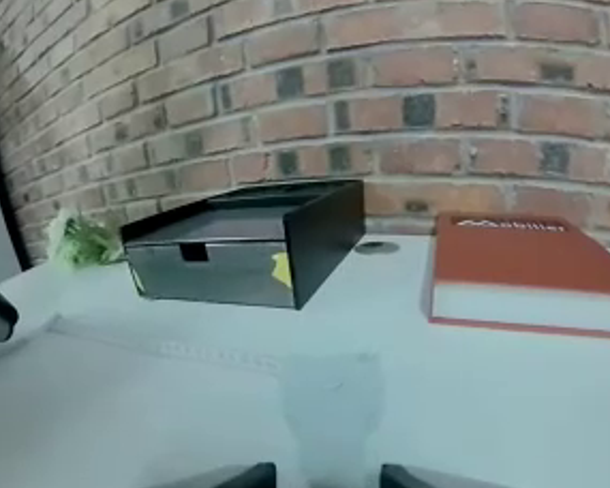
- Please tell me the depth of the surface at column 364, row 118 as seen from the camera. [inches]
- 17.4 in.
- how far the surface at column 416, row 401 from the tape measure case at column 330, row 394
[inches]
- 1.9 in.
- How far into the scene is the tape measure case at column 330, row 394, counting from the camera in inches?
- 6.5 in.
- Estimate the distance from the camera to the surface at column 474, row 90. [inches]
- 14.7 in.
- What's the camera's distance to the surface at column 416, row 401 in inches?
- 5.9 in.
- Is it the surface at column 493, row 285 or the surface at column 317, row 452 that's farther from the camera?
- The surface at column 493, row 285.
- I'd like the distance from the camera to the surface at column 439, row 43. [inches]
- 14.8 in.
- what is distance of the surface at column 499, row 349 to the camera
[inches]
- 7.1 in.
